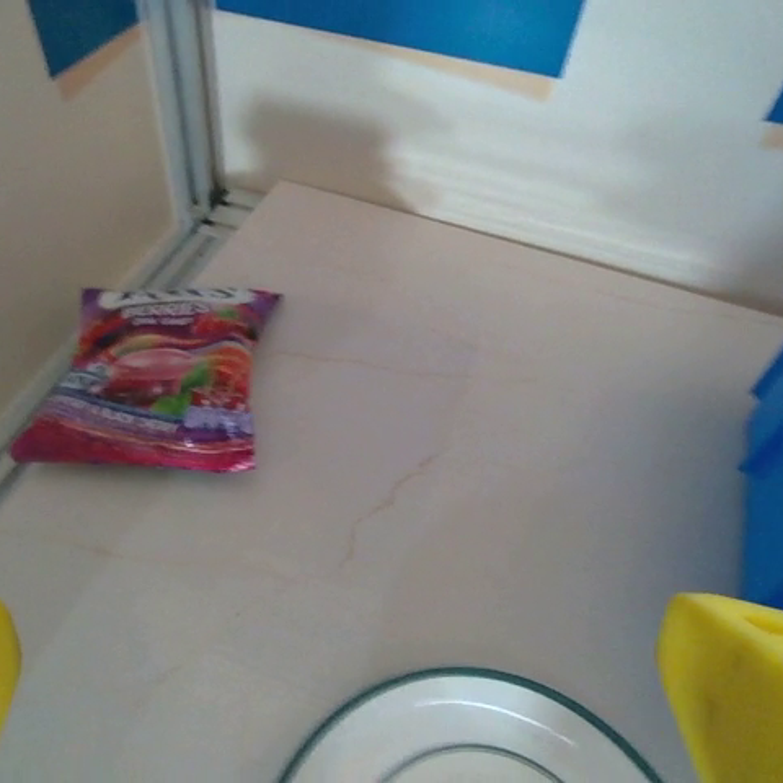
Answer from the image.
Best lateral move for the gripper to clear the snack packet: right.
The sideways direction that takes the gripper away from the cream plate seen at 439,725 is left.
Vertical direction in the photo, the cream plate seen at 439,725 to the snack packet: up.
